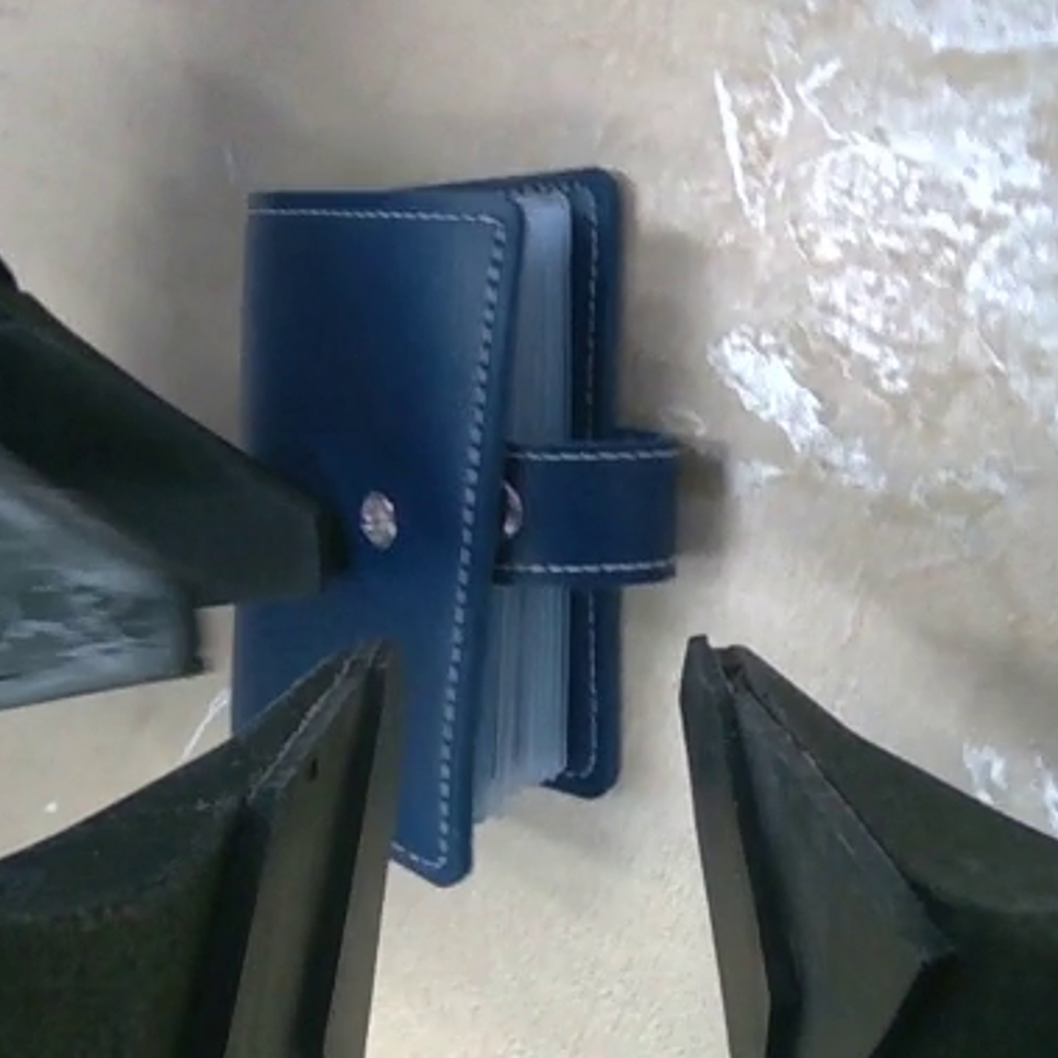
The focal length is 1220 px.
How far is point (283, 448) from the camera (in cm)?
21.1
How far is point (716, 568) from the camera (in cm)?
19.0
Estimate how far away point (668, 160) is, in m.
0.194
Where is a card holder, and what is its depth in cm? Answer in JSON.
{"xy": [475, 512], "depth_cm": 17.9}
